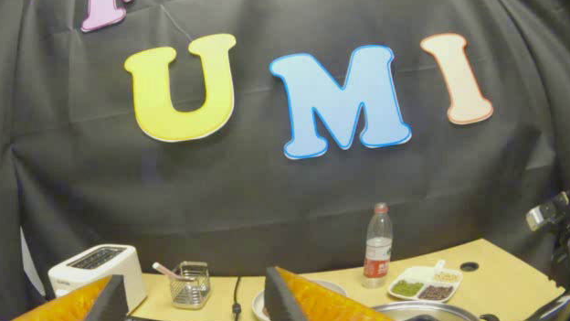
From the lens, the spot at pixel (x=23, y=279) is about 64 cm away.
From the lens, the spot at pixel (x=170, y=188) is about 78 cm away.
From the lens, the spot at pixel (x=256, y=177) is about 80 cm away.
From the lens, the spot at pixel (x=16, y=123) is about 74 cm away.
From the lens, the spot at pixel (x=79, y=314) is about 8 cm away.
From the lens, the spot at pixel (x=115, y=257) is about 54 cm away.
